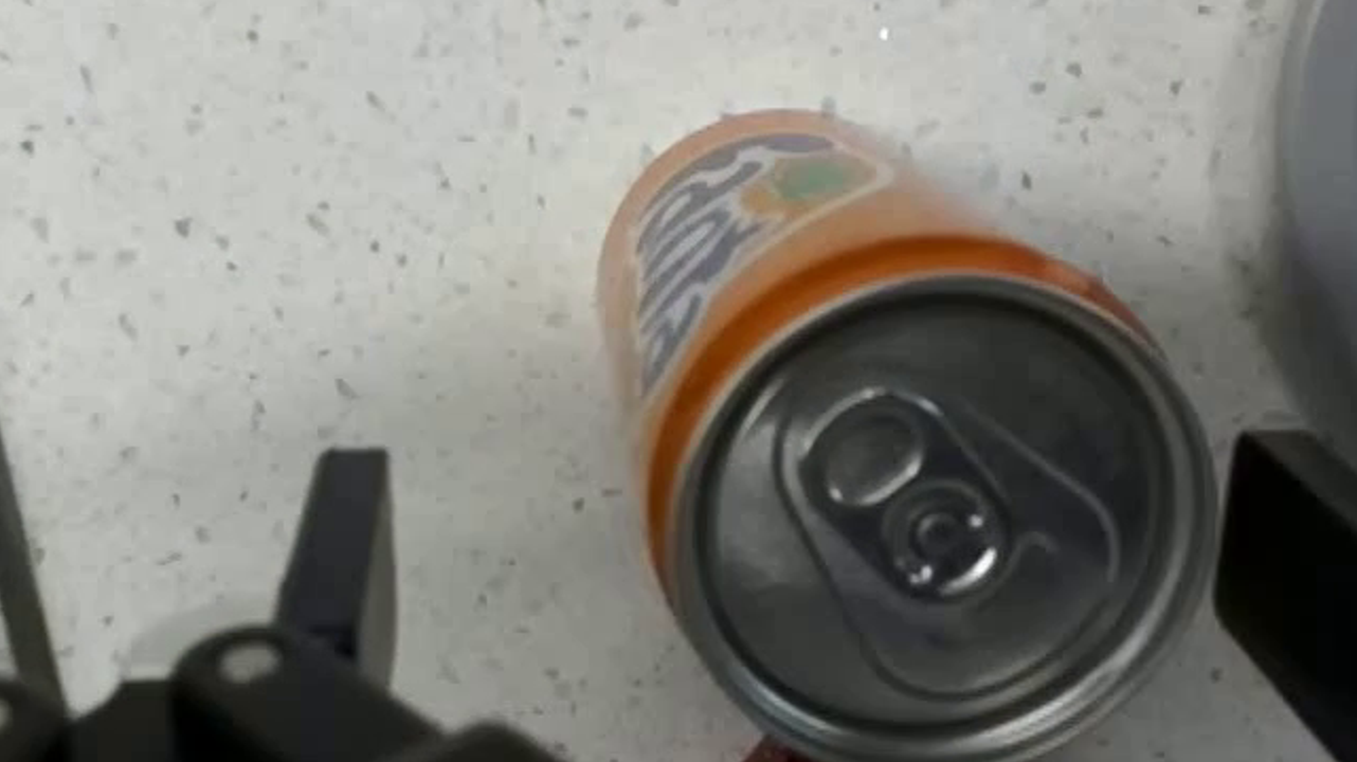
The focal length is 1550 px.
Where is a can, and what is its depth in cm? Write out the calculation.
Location: (921, 447)
Edges: (656, 570), (1112, 297)
Span in the image = √((1112 − 656)² + (570 − 297)²) = 531 px
Actual span ≈ 5.3 cm
Depth = focal length × actual span ÷ span in the image = 1550 × 5.3 ÷ 531 = 15.5 cm
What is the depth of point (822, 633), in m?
0.162
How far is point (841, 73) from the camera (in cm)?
24.7
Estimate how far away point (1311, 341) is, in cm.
25.8
